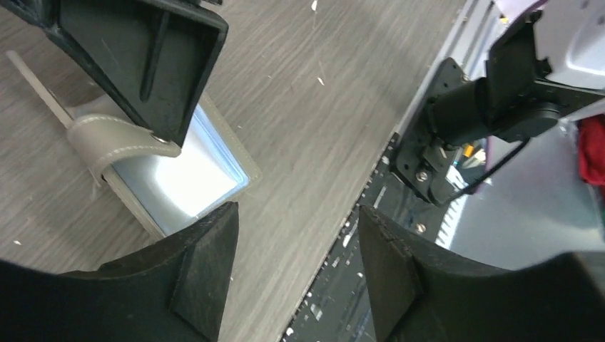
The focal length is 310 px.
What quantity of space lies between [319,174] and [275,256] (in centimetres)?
8.2

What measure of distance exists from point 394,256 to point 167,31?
0.405ft

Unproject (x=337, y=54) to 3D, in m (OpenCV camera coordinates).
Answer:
(0.036, -0.121, 0.314)

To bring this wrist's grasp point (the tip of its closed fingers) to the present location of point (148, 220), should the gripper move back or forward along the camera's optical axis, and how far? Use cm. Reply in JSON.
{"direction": "forward", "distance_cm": 4.4}

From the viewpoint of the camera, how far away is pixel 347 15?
0.332 meters

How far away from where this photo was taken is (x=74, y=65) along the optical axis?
197 mm

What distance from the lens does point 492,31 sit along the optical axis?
490mm

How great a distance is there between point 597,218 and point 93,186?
0.765m

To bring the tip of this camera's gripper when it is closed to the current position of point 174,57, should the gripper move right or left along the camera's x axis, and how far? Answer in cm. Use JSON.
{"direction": "left", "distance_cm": 5.4}

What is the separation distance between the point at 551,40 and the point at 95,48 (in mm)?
286

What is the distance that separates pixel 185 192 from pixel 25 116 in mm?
100

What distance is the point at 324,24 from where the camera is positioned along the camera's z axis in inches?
12.30

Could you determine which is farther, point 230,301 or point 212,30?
point 230,301

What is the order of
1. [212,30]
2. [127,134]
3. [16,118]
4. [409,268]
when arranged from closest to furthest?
[409,268] < [212,30] < [127,134] < [16,118]

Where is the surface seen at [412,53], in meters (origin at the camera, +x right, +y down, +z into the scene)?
(0.135, -0.146, 0.376)

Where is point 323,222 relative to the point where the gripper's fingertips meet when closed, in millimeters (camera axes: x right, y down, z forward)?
(21, 25, 118)

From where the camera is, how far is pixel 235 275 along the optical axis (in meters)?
0.223

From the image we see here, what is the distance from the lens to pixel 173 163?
205 mm

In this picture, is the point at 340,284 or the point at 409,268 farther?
the point at 340,284

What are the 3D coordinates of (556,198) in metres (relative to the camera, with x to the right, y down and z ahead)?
(0.409, 0.041, 0.491)

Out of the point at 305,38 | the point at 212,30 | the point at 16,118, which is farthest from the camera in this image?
the point at 305,38

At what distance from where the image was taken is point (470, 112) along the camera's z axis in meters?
0.305

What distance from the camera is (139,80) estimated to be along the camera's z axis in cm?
13.6

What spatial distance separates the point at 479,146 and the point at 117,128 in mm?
412

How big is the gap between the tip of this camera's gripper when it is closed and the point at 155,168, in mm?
108

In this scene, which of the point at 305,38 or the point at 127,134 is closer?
the point at 127,134

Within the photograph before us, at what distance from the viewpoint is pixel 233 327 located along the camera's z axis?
215mm
